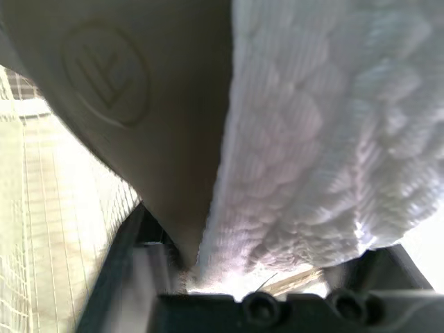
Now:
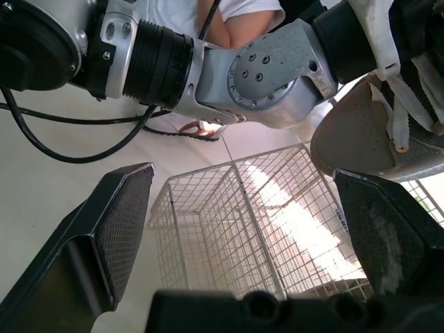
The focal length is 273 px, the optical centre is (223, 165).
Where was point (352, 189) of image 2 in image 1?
on the gripper
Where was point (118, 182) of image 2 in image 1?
on the gripper
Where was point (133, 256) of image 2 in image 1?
on the gripper
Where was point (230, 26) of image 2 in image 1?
out of view
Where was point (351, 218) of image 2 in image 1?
on the gripper
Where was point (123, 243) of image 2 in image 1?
on the gripper
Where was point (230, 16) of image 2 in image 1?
out of view
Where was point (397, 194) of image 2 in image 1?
on the gripper
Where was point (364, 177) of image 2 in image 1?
on the gripper
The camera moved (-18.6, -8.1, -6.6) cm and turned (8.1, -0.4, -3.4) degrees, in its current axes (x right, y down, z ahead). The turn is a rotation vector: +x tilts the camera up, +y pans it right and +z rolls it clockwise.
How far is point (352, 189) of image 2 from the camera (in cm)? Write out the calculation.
In image 1: it moves with the camera, so can't triangulate
Depth ≈ 8.8 cm
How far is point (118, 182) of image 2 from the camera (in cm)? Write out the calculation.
In image 1: it moves with the camera, so can't triangulate
Depth ≈ 7.5 cm
